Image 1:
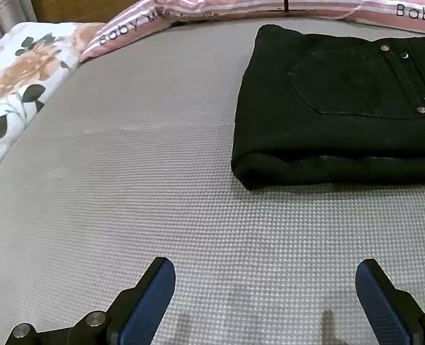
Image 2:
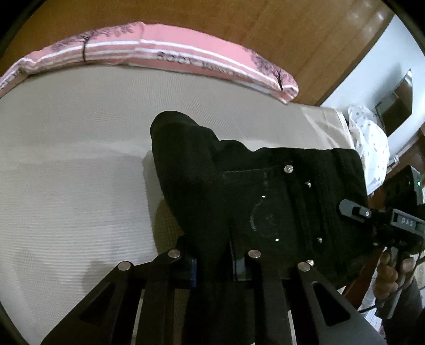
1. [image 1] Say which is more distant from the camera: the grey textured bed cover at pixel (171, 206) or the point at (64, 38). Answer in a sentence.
Seen from the camera, of the grey textured bed cover at pixel (171, 206) and the point at (64, 38) the further one is the point at (64, 38).
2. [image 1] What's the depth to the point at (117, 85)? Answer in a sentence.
Measured from the camera, the point at (117, 85) is 40.2 centimetres away.
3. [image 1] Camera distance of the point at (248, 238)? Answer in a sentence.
The range from the camera to the point at (248, 238) is 19.1 centimetres.
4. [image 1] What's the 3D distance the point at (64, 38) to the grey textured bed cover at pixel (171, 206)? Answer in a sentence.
In the real scene, the point at (64, 38) and the grey textured bed cover at pixel (171, 206) are separated by 54.8 centimetres, point to point.
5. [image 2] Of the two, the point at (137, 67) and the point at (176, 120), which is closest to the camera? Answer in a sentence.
Of the point at (176, 120) and the point at (137, 67), the one nearer the lens is the point at (176, 120).
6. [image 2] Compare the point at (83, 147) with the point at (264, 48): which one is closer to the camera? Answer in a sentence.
Comparing the point at (83, 147) with the point at (264, 48), the nearer to the camera is the point at (83, 147).
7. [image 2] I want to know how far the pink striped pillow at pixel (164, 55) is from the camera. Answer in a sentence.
Seen from the camera, the pink striped pillow at pixel (164, 55) lies at a depth of 28.6 centimetres.
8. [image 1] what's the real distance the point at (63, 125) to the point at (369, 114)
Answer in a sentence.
Taking depth into account, the point at (63, 125) and the point at (369, 114) are 37.9 centimetres apart.
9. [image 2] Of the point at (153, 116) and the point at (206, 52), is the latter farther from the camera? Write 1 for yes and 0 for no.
1
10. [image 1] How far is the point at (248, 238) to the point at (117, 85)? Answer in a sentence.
The distance of the point at (248, 238) from the point at (117, 85) is about 32.4 centimetres.
